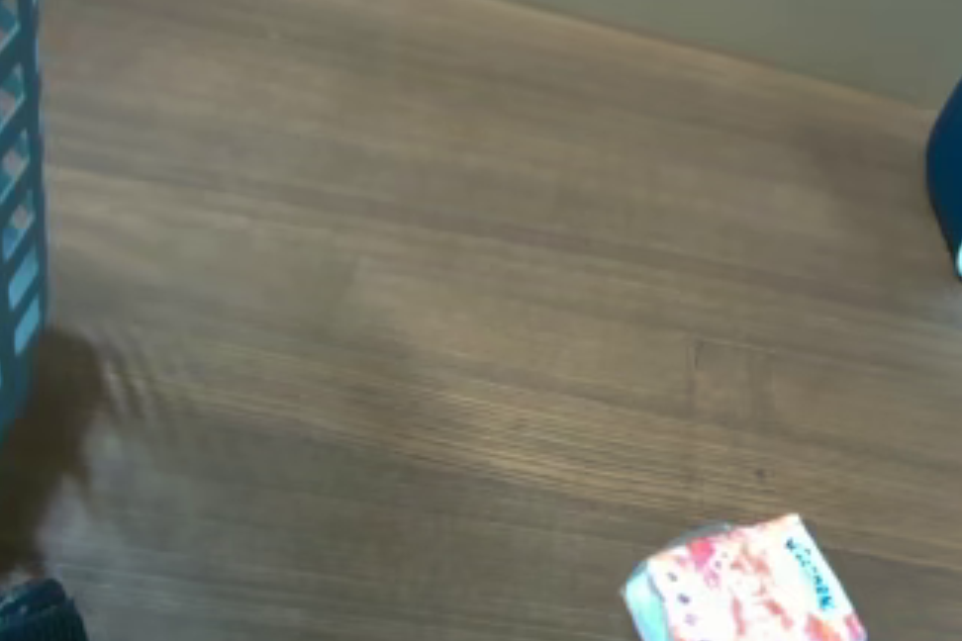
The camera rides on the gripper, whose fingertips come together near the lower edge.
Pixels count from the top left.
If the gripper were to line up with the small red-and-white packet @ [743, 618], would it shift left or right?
Right.
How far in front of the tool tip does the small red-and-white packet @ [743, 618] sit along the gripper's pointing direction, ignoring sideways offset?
It's 17.6 cm.
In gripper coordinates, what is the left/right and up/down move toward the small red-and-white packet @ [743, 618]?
The gripper should go 5.4 cm right and 17.4 cm down.
